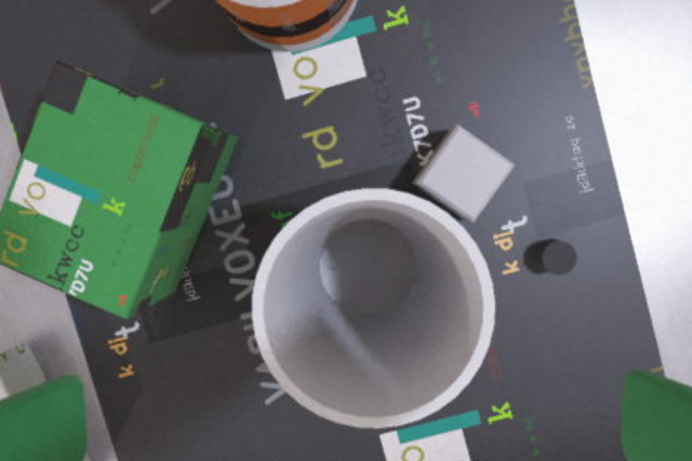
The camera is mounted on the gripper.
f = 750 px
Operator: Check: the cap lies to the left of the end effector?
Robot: no
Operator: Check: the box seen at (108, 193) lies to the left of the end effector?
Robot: yes
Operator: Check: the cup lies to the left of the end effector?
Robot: no
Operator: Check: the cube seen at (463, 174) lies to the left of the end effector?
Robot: no
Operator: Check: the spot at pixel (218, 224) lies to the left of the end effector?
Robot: yes
